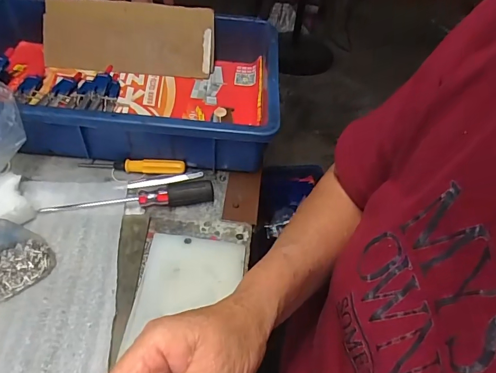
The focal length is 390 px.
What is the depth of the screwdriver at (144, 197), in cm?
41.2
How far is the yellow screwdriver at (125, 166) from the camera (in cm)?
44.6
